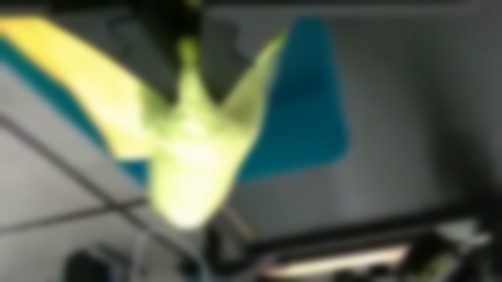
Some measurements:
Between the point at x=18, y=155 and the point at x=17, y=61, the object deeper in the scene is the point at x=18, y=155.
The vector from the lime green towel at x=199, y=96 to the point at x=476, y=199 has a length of 549 mm.
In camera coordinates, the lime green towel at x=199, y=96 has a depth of 91 mm.
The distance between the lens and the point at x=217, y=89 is 88 mm.
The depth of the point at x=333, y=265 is 654 mm.
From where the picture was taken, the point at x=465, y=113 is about 383 mm away.
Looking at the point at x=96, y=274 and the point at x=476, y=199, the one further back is the point at x=96, y=274.
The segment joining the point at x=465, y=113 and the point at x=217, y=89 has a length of 370 mm.
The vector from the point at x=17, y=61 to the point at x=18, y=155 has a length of 1828 mm.
